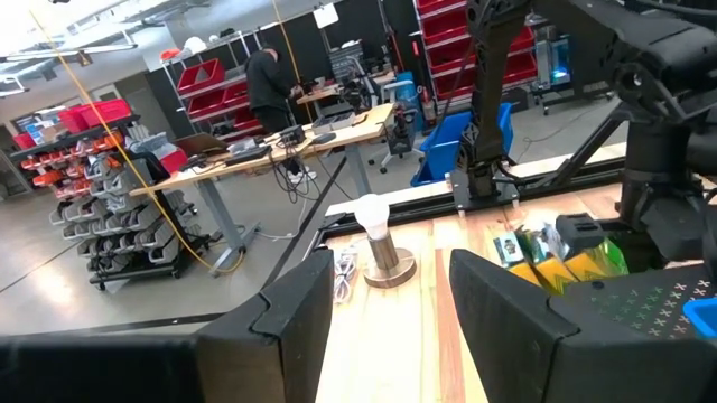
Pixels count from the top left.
The depth at the spot at (38, 43) is 4.5 m.
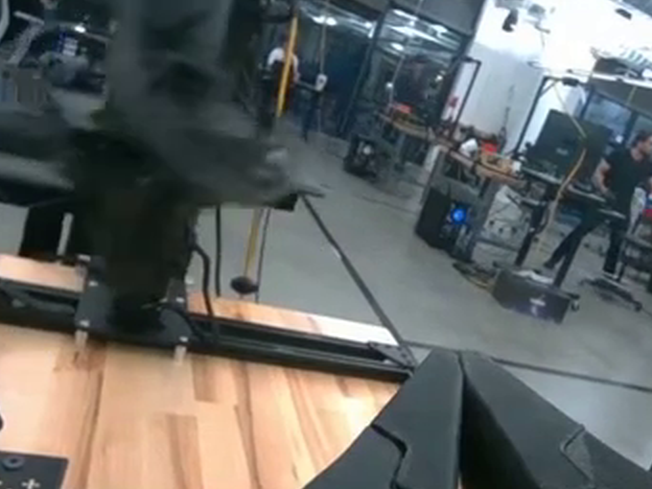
The depth at the spot at (380, 165) is 5.6 m.
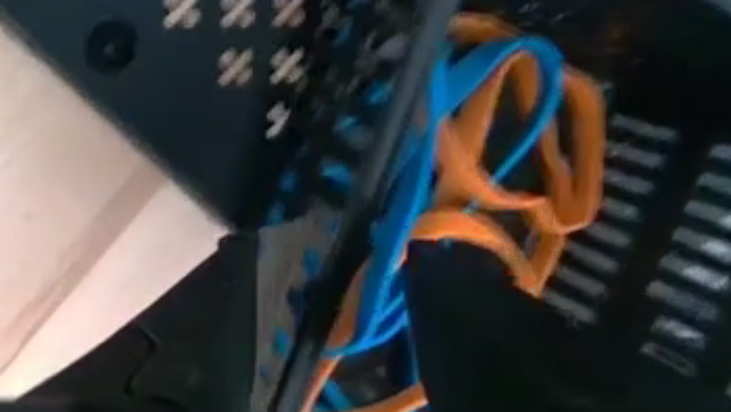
The depth at the spot at (65, 316) is 0.3 m.
